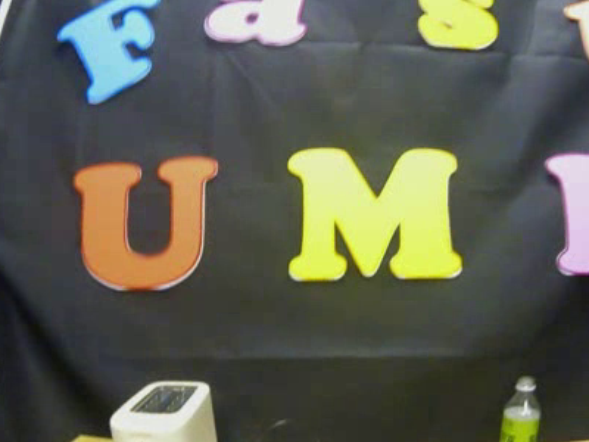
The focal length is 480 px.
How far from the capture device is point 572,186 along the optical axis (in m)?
0.872

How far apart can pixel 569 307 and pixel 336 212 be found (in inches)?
20.80

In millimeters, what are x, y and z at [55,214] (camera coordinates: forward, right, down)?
(958, -529, -42)

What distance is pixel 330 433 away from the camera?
2.760 feet

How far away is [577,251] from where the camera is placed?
848 mm

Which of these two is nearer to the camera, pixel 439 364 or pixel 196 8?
pixel 439 364

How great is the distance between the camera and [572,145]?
34.93 inches

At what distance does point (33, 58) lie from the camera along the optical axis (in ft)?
3.409

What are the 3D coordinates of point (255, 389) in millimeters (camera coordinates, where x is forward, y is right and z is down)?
(868, -81, 372)

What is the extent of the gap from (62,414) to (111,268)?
0.391 m

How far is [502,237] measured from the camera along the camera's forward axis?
2.878ft

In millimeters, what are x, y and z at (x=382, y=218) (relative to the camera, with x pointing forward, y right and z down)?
(913, 170, -8)

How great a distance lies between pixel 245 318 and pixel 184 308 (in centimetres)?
12.5

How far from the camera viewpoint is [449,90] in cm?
93.5

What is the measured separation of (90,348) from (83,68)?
74.1 centimetres

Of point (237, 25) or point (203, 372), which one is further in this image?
point (237, 25)

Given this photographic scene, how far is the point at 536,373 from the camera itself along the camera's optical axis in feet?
2.711

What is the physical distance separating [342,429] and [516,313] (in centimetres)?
44.4

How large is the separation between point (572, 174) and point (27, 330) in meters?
1.241

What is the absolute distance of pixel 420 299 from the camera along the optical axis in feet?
2.877

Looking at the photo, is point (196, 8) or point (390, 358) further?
point (196, 8)
